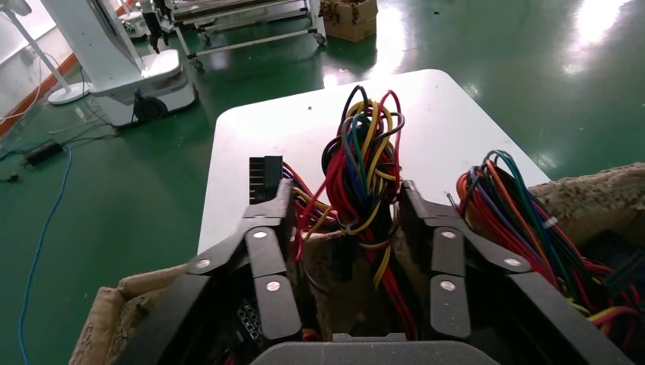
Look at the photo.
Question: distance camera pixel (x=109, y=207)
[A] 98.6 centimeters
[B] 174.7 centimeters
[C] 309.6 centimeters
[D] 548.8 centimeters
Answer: B

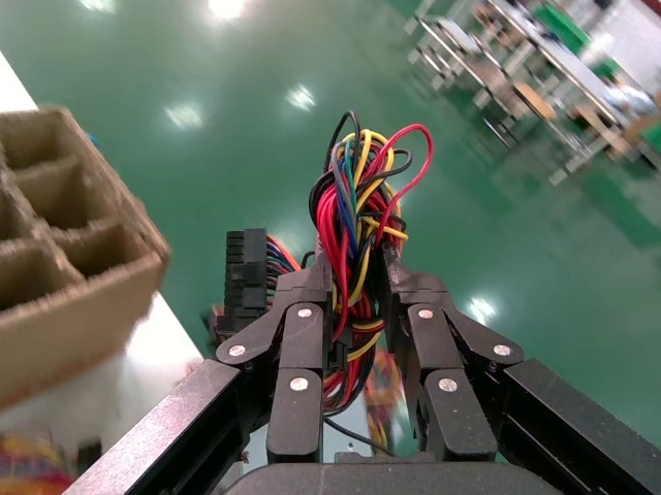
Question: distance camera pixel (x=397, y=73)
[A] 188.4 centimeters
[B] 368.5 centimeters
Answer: B

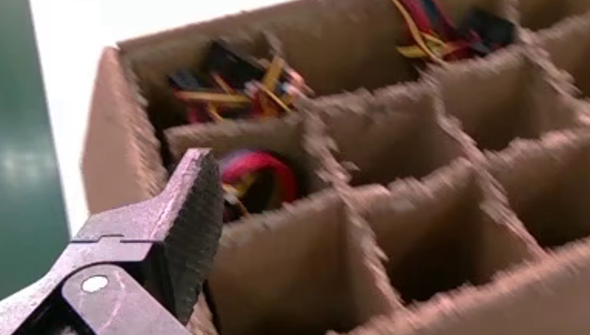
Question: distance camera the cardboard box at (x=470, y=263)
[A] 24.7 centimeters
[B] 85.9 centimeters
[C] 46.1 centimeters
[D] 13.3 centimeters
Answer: C

